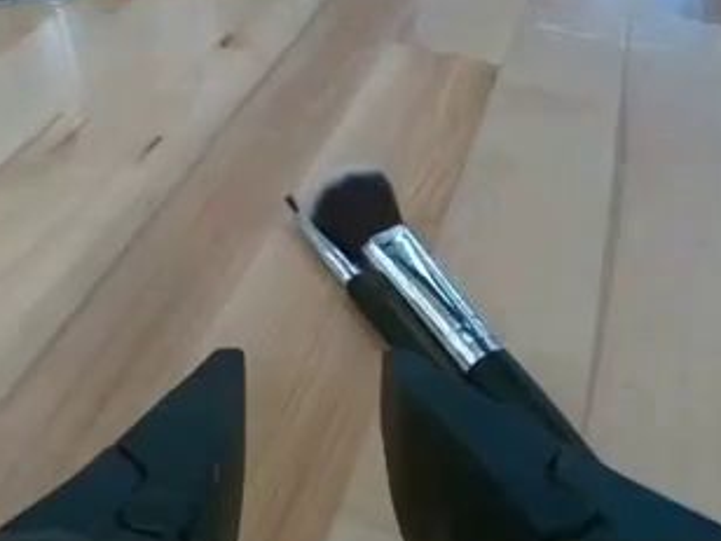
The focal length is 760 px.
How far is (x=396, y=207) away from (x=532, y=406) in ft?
0.24

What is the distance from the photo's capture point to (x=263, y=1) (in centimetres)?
31.8

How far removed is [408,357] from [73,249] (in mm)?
124

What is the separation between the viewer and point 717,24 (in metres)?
0.34

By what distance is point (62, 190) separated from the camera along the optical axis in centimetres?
21.2

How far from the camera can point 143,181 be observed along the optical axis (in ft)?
0.72

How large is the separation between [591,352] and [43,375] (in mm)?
130

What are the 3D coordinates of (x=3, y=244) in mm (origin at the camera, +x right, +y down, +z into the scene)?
(-97, -7, 193)

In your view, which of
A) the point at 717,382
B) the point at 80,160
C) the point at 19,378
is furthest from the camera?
the point at 80,160

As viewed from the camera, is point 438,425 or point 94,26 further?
point 94,26

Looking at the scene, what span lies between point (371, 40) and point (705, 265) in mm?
148

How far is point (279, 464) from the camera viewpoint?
0.518ft

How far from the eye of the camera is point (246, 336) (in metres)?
0.18

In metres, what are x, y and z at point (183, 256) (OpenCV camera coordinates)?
(-0.048, -0.004, 0.199)

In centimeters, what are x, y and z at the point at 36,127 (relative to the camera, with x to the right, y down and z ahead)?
(-10.6, -4.7, 23.4)

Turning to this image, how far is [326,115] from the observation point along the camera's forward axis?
25.8 cm

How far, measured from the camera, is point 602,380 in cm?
18.7

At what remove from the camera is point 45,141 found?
228 mm

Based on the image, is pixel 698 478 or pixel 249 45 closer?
pixel 698 478

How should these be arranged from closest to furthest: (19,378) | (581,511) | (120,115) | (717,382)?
1. (581,511)
2. (19,378)
3. (717,382)
4. (120,115)

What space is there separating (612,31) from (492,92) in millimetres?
80

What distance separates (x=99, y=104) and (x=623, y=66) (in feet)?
0.65
